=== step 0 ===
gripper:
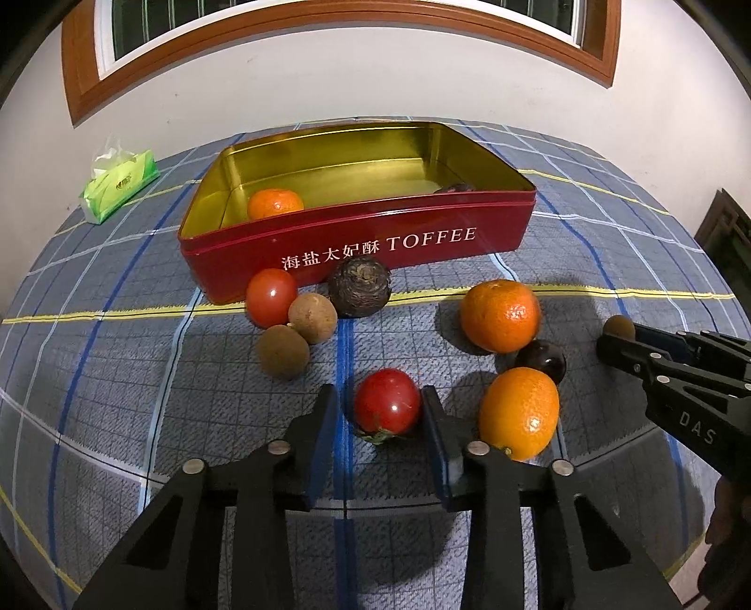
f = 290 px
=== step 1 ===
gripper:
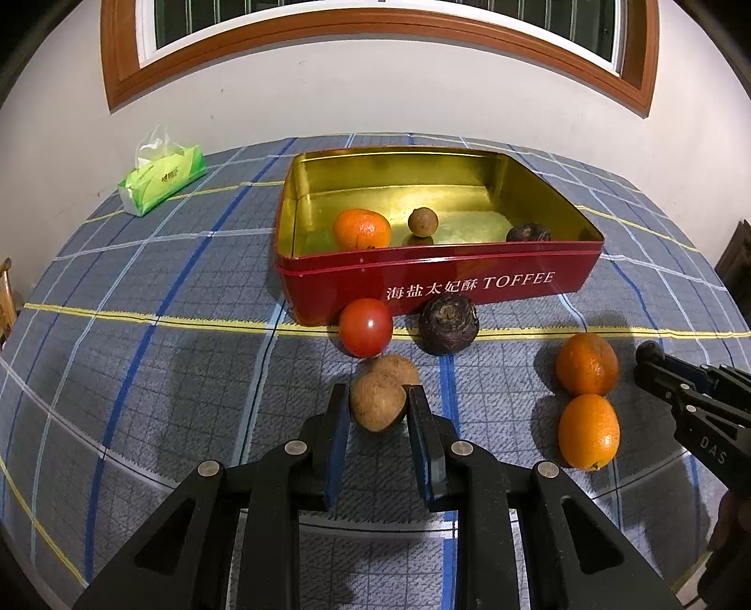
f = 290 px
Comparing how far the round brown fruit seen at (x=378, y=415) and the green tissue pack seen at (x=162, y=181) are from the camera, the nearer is the round brown fruit.
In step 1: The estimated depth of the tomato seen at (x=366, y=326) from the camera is 14.4 centimeters.
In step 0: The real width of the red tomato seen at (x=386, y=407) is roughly 2.7 centimeters.
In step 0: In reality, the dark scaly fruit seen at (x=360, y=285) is 3.3 centimeters wide.
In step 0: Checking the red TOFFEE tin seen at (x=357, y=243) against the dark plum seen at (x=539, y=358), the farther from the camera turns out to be the red TOFFEE tin.
